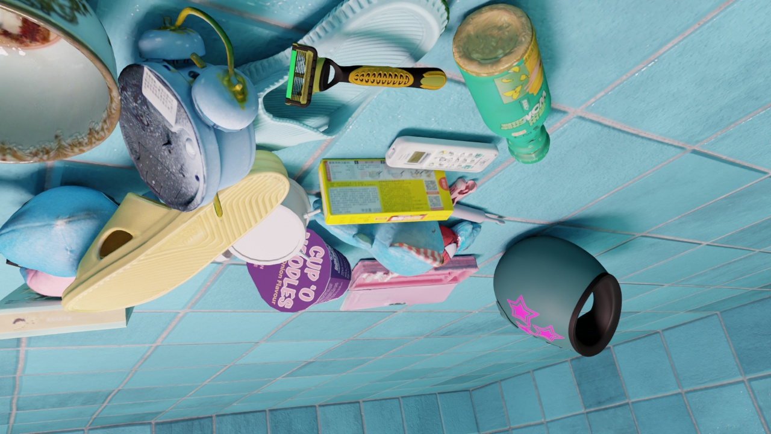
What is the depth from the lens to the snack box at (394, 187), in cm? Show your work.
Edge pixels: (320, 192), (449, 187)
Physical size across the line of sight ≈ 15.1 cm
Size in the image = √((449 - 320)² + (192 - 187)²) = 129 px
Focal length ≈ 550 px
Distance from the camera = focal length · physical size / size in the image = 550 · 15.1 / 129 = 64.4 cm
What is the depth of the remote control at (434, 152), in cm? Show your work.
Edge pixels: (387, 150), (495, 157)
Physical size across the line of sight ≈ 12.7 cm
Size in the image = √((495 - 387)² + (157 - 150)²) = 108 px
Distance from the camera = focal length · physical size / size in the image = 550 · 12.7 / 108 = 64.7 cm
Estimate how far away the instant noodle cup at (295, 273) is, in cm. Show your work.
Edge pixels: (262, 298), (342, 253)
Physical size across the line of sight ≈ 13.8 cm
Size in the image = √((342 - 262)² + (298 - 253)²) = 92 px
Distance from the camera = focal length · physical size / size in the image = 550 · 13.8 / 92 = 82.5 cm
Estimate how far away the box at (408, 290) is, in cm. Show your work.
Edge pixels: (351, 277), (476, 271)
Physical size across the line of sight ≈ 23.9 cm
Size in the image = √((476 - 351)² + (277 - 271)²) = 125 px
Distance from the camera = focal length · physical size / size in the image = 550 · 23.9 / 125 = 105.2 cm
